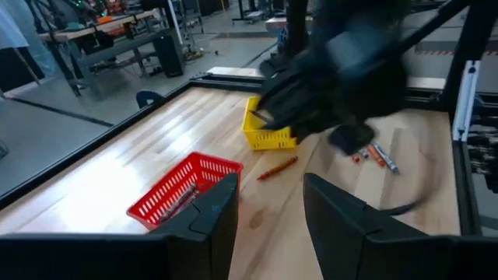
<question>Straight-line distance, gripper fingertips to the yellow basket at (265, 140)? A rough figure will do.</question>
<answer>Approx. 39 centimetres</answer>
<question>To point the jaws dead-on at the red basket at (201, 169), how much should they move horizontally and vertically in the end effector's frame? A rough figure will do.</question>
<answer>10 centimetres to the left, 15 centimetres down</answer>
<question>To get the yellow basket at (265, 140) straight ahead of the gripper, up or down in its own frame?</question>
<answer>Down</answer>
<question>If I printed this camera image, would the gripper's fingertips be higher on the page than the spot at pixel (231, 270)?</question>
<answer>Yes</answer>
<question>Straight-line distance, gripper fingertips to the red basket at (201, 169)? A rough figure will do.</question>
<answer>Approx. 37 centimetres</answer>
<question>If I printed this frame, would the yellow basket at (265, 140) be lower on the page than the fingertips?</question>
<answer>No</answer>
